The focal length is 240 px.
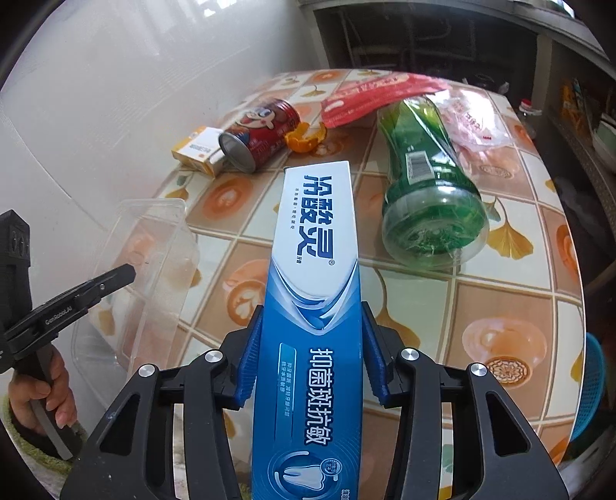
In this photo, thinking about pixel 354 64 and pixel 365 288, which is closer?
pixel 365 288

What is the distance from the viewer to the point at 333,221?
0.422 feet

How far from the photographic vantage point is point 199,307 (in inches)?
8.22

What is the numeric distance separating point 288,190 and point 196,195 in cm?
22.1

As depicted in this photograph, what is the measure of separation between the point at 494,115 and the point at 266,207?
39.3 cm

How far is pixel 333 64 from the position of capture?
970 millimetres

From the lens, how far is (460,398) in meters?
0.063

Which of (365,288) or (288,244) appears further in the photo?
(365,288)

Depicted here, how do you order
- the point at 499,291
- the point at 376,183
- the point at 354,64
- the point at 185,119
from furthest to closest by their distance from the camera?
the point at 354,64 > the point at 185,119 > the point at 376,183 > the point at 499,291

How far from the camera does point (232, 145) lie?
255 millimetres

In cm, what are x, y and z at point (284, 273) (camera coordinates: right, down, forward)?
(-1.4, 0.9, 11.6)

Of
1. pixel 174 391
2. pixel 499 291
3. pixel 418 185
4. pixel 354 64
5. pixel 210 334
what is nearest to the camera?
pixel 174 391

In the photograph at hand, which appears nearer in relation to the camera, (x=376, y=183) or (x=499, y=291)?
(x=499, y=291)

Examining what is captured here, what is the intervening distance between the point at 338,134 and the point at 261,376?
0.302 m

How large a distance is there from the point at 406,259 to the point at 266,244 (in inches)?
5.13

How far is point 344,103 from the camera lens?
0.691ft

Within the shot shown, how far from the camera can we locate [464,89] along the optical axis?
31.1cm

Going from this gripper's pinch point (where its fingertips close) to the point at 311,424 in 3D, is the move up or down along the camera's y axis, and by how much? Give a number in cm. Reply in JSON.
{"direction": "down", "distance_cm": 3.1}

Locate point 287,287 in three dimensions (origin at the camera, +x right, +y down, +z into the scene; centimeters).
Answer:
(-1.2, 1.6, 11.2)

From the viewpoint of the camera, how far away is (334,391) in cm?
8.5

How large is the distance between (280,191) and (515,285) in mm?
254

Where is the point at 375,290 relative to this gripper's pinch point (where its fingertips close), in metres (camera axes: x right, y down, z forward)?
(0.046, -0.009, 0.048)

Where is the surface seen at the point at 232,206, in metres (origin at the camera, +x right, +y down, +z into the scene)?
(-0.097, -0.058, 0.270)

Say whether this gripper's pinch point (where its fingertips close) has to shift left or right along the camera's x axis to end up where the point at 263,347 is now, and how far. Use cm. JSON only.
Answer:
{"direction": "left", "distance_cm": 2.3}

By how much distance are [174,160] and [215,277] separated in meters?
0.315

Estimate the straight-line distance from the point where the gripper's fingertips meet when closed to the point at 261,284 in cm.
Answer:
9.0

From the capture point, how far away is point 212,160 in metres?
0.283
